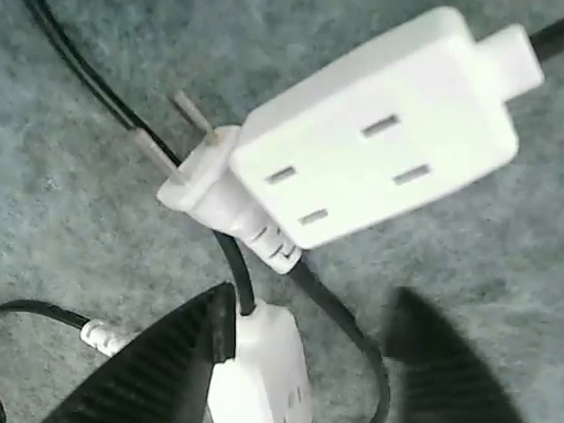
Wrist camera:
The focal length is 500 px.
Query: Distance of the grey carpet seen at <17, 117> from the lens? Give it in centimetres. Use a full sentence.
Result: The depth of the grey carpet seen at <17, 117> is 13.3 cm.
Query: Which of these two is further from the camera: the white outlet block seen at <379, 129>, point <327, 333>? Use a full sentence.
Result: From the camera's viewpoint, the farther of the white outlet block seen at <379, 129> and point <327, 333> is point <327, 333>.
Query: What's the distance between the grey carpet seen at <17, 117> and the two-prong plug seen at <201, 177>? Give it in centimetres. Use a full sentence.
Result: The grey carpet seen at <17, 117> and the two-prong plug seen at <201, 177> sit about 6.4 cm from each other.
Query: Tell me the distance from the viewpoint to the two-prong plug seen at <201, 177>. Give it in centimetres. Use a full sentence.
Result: Relative to the camera, the two-prong plug seen at <201, 177> sits at a depth of 10.6 cm.
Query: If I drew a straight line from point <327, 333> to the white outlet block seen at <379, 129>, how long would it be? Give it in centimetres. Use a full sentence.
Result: A straight line from point <327, 333> to the white outlet block seen at <379, 129> would be 7.9 cm long.
